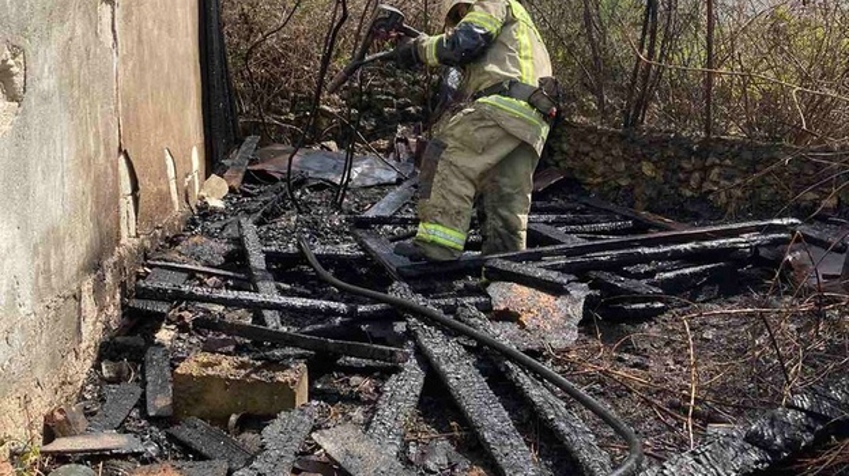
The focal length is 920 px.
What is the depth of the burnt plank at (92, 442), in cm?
352.9
